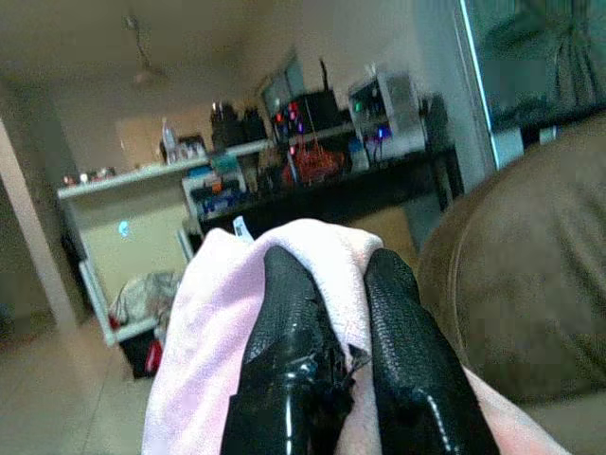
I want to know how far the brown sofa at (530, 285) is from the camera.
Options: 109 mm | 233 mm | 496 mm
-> 496 mm
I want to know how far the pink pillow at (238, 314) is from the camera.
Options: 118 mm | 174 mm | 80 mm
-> 118 mm
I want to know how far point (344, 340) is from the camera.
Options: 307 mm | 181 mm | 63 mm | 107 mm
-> 63 mm
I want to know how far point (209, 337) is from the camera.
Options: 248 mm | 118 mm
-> 118 mm
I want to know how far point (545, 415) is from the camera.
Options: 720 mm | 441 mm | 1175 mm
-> 441 mm
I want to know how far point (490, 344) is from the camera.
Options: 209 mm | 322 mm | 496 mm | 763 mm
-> 496 mm
